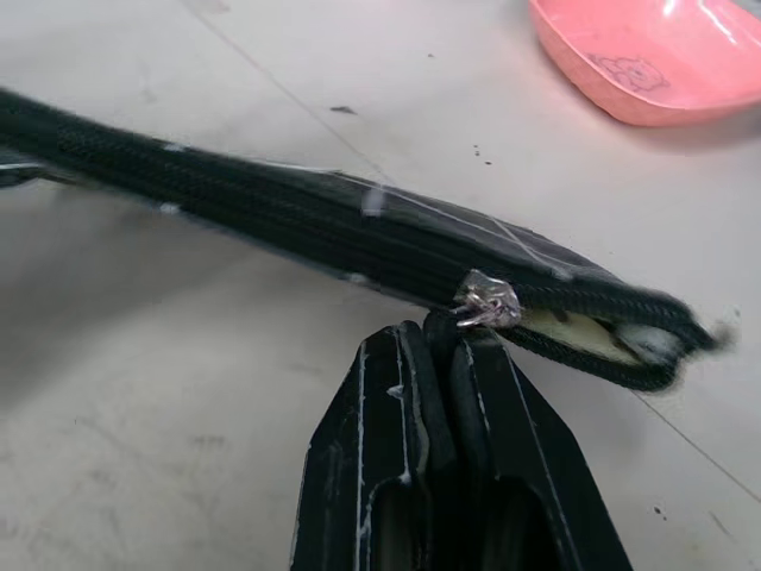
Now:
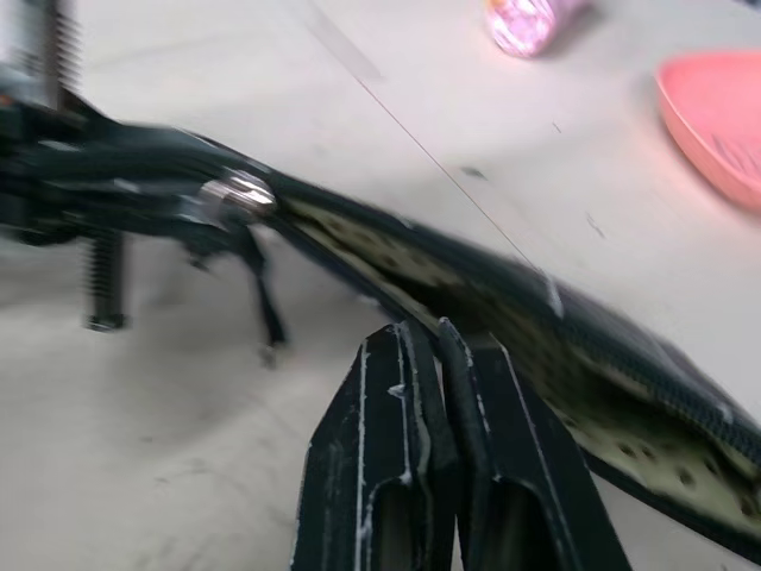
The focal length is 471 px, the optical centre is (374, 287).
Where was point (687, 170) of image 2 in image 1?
[569, 92]
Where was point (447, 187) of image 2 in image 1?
[313, 127]
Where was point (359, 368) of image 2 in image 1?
on the gripper
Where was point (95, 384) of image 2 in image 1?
out of view
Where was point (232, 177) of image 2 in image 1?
moved
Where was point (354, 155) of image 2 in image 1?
[195, 98]
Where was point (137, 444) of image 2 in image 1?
out of view
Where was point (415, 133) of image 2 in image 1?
[269, 70]
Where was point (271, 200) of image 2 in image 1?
moved
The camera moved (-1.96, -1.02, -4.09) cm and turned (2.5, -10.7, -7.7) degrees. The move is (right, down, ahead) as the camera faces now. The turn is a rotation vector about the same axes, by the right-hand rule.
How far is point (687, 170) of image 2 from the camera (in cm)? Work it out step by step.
Same point in image 1: (569, 92)
Lens distortion: small
With the camera's turn undone = (569, 92) rotated by (-2.5, 10.7, 7.7) degrees = (704, 132)
Parallax in y = 132 - 170 = -38 px
Pixels from centre = 132 - 287 = -155 px
Depth = (focal length * move down - pixels from centre * move ahead) / parallax = (471 * (-1.02) - (-155) * (-4.09)) / (-38) = (-480.42 - 633.95) / (-38) = -1114.37 / (-38) = 29.3 cm
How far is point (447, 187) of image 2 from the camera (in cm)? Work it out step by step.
Same point in image 1: (313, 127)
Lens distortion: small
With the camera's turn undone = (313, 127) rotated by (-2.5, 10.7, 7.7) degrees = (422, 149)
Parallax in y = 149 - 187 = -38 px
Pixels from centre = 149 - 287 = -138 px
Depth = (focal length * move down - pixels from centre * move ahead) / parallax = (471 * (-1.02) - (-138) * (-4.09)) / (-38) = (-480.42 - 564.42) / (-38) = -1044.84 / (-38) = 27.5 cm
